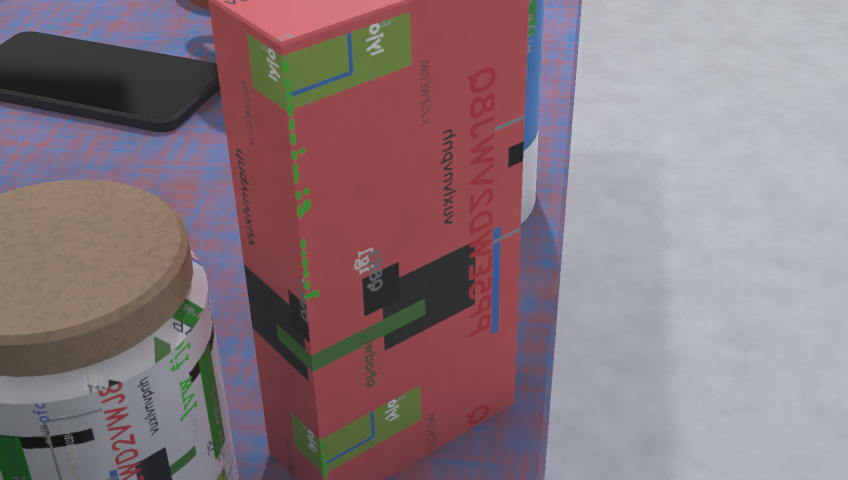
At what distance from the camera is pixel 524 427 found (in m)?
0.443

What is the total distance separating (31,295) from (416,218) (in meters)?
0.117

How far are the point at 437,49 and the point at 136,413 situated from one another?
136 millimetres

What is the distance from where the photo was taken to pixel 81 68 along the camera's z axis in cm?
67.2

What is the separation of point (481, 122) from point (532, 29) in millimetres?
143

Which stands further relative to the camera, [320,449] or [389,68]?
[320,449]

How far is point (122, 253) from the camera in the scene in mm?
342

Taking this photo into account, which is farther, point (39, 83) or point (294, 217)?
point (39, 83)

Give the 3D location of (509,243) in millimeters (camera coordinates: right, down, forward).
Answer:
(29, 1, 404)

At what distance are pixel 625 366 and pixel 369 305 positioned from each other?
138.7cm

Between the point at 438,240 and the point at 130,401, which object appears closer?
the point at 130,401

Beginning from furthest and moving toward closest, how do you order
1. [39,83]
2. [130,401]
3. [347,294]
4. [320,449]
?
[39,83] → [320,449] → [347,294] → [130,401]

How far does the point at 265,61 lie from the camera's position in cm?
31.6

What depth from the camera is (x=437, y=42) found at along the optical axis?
0.340 meters

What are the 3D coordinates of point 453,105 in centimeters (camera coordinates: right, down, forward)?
(0.9, -4.1, 35.6)

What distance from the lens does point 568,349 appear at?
5.736ft

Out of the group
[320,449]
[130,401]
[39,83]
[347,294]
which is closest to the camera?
[130,401]

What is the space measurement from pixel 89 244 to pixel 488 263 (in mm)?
133

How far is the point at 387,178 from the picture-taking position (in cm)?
35.2

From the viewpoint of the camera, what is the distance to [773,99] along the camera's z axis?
235.2 cm

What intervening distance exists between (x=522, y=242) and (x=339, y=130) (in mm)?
222

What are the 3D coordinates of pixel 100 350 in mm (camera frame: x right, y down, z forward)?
(-89, 30, 321)

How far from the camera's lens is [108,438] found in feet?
1.095
